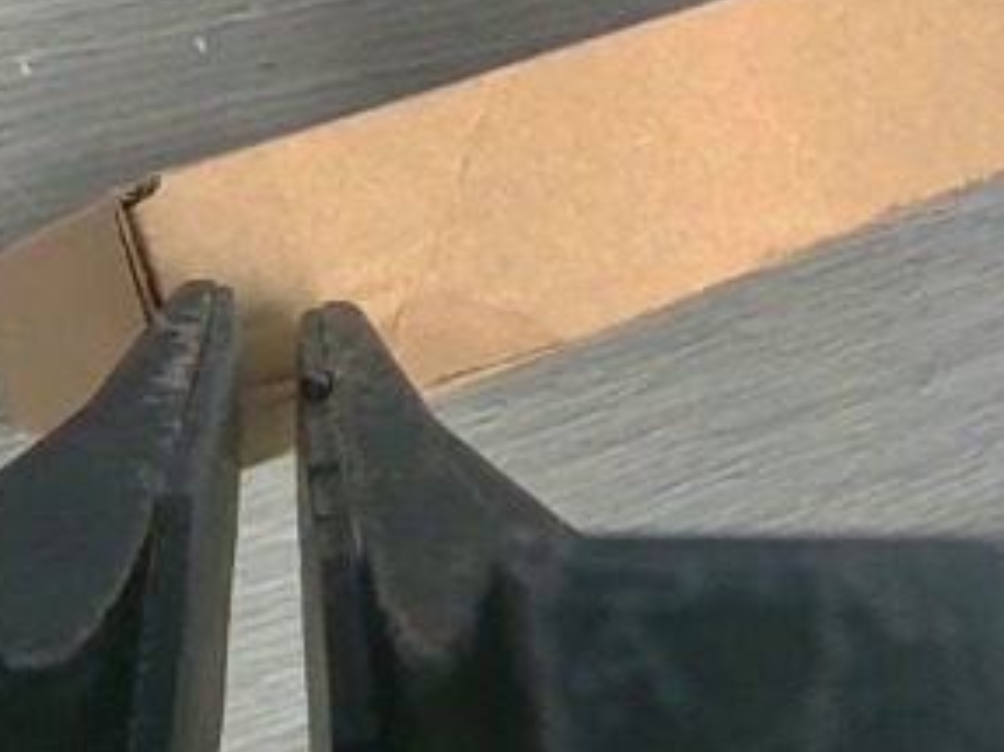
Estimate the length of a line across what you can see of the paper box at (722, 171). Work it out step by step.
True span ≈ 3.0 cm
Opposite edges: (671, 17), (755, 269)
Apparent span = √((755 − 671)² + (269 − 17)²) = 266 px
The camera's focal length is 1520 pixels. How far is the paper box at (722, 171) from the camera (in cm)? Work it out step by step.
Distance from the camera = focal length × true span ÷ apparent span = 1520 × 3.0 ÷ 266 = 17.1 cm
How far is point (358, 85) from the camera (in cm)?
30.2
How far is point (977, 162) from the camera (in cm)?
18.0
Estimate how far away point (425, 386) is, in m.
0.155
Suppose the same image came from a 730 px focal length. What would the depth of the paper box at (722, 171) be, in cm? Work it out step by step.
Distance from the camera = focal length × true span ÷ apparent span = 730 × 3.0 ÷ 266 = 8.2 cm
